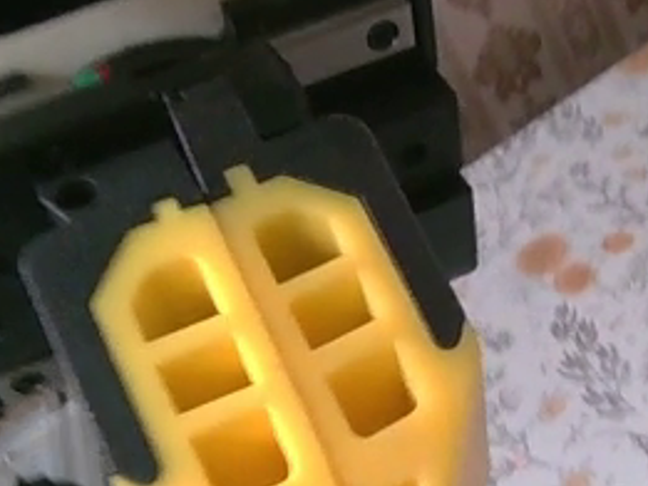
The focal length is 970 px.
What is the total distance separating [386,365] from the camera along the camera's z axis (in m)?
0.130

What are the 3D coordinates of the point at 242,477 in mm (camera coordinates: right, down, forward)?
(-11, 31, 129)

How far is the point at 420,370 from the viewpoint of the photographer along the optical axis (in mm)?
127

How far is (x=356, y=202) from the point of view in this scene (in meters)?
0.138

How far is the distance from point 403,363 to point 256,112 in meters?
0.044

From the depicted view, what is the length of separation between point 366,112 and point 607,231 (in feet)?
1.655

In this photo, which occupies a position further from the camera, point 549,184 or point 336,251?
point 549,184

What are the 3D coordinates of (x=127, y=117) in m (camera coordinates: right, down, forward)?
(-0.029, -0.018, 0.150)

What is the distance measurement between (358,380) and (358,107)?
65mm

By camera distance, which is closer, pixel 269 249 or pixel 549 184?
pixel 269 249

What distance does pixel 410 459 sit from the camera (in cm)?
12.2

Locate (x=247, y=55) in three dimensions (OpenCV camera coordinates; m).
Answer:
(-0.011, -0.029, 0.154)

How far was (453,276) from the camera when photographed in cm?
19.7

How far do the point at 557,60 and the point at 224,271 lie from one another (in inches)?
30.49

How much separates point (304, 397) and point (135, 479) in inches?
0.90

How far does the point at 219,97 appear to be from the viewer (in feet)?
0.482

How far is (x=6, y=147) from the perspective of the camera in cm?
14.6

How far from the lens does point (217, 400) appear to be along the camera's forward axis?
0.127 meters

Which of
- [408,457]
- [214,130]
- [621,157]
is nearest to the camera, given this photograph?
[408,457]

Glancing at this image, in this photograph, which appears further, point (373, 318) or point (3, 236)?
point (3, 236)

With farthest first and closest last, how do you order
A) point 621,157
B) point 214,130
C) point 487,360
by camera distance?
1. point 621,157
2. point 487,360
3. point 214,130

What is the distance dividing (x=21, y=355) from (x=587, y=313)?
480 millimetres

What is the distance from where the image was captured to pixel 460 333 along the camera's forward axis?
0.425 feet
